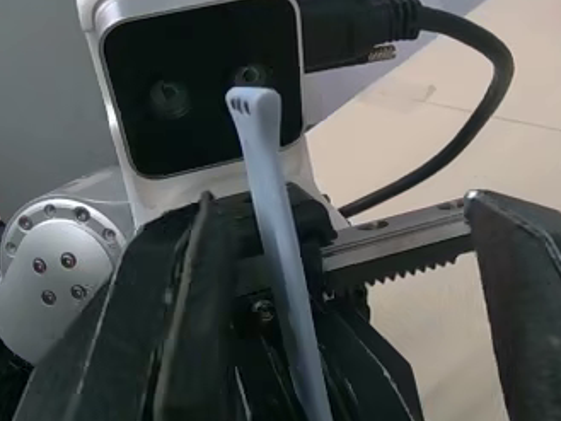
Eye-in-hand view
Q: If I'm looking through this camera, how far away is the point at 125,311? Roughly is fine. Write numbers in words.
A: seven centimetres
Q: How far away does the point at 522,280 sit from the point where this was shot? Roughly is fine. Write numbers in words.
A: eight centimetres
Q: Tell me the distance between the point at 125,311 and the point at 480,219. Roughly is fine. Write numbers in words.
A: five centimetres
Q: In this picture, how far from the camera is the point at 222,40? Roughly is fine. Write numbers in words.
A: thirteen centimetres
